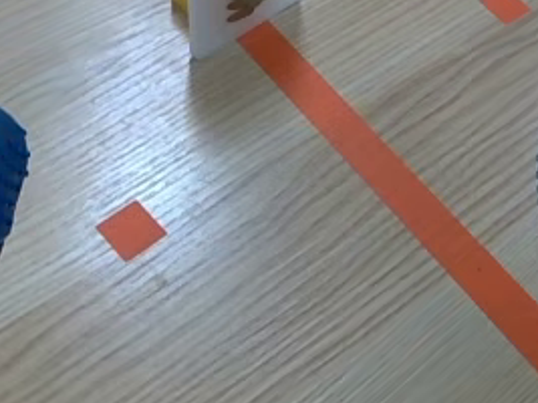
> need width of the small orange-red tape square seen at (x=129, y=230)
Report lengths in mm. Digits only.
19
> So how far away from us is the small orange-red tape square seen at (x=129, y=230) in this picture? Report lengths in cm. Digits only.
31.1
